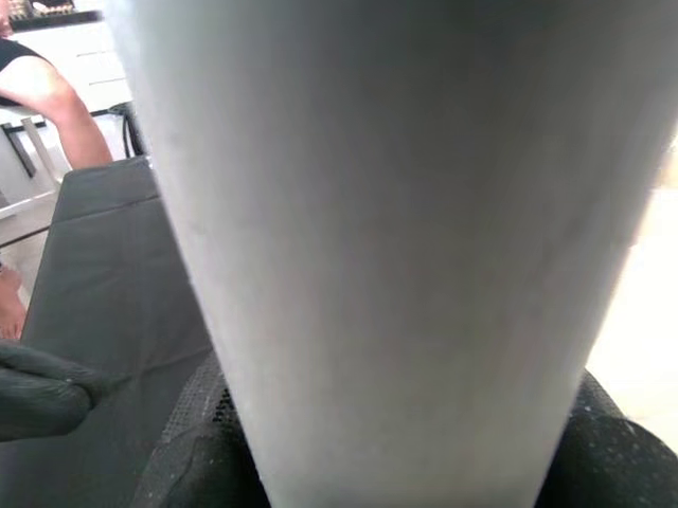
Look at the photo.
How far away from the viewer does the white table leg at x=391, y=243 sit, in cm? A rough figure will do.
4
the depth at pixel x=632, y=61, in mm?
38
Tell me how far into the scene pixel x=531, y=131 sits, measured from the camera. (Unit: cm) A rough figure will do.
4
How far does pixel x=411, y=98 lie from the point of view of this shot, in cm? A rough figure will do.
4
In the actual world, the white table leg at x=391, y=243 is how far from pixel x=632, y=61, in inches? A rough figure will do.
1
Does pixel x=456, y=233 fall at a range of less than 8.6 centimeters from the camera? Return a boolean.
True
